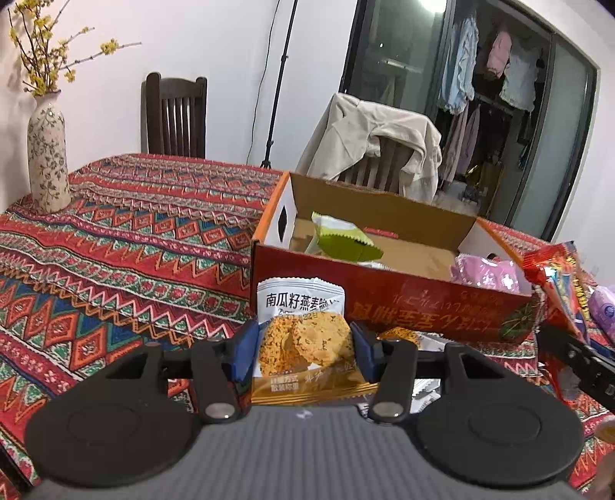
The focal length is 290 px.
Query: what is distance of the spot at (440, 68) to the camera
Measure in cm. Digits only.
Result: 155.6
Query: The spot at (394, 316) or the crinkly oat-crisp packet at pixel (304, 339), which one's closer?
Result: crinkly oat-crisp packet at pixel (304, 339)
